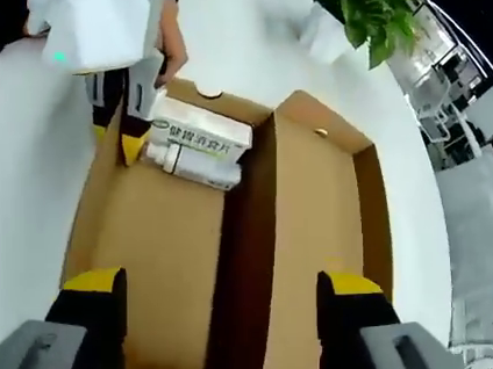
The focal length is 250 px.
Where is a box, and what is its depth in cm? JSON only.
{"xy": [187, 124], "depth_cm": 24.6}
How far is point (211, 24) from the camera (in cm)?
46.5
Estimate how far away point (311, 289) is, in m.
0.189
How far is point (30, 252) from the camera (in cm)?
19.1
